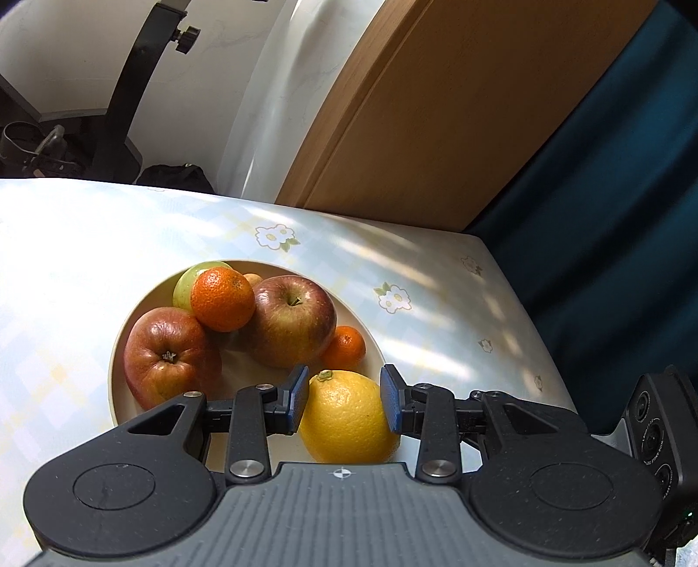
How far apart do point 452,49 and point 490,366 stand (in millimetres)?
359

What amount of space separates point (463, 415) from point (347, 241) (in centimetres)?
29.2

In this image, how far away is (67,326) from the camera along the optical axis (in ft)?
0.548

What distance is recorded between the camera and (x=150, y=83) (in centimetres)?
60.8

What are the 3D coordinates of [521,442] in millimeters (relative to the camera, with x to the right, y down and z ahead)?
(42, 35, 62)

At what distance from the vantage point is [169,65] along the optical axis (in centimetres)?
59.2

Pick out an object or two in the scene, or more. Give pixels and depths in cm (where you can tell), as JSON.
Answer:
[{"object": "green fruit", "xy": [187, 281]}, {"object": "plate", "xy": [114, 362], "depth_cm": 15.2}, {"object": "wooden panel", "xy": [436, 108], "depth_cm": 31.5}, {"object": "dark blue curtain", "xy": [611, 217], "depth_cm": 38.3}]

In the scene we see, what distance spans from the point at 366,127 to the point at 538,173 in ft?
1.068

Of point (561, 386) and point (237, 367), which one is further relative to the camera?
point (561, 386)

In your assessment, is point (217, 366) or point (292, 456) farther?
point (292, 456)

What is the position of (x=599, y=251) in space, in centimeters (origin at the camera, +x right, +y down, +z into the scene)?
(42.4, -7.1, 41.2)

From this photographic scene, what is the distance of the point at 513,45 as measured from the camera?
24.6 centimetres

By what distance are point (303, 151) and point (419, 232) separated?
0.202m

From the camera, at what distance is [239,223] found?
1.002ft

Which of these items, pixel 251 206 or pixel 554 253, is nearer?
pixel 251 206

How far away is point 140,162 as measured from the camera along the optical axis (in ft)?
1.911

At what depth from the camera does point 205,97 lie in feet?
2.356

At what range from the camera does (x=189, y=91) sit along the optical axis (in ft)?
2.237
